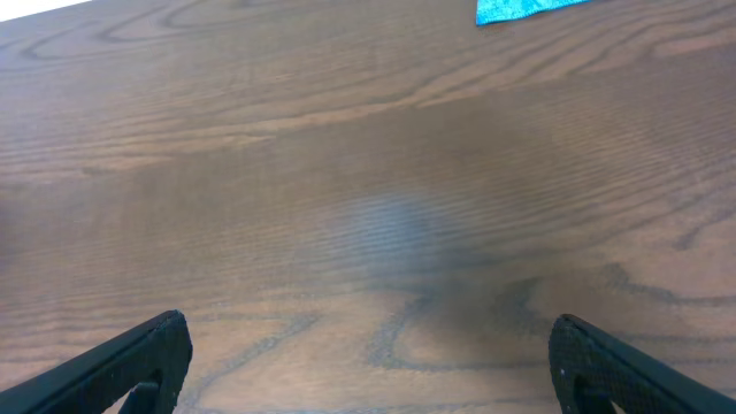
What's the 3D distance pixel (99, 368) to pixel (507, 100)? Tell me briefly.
My estimate is 35.1cm.
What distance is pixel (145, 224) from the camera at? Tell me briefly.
Pixel (145, 224) sits about 33.4cm away.
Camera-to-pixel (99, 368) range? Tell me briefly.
Close to 6.5cm.
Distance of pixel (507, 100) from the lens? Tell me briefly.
Close to 34.1cm.
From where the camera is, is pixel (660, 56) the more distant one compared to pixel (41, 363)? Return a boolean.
true
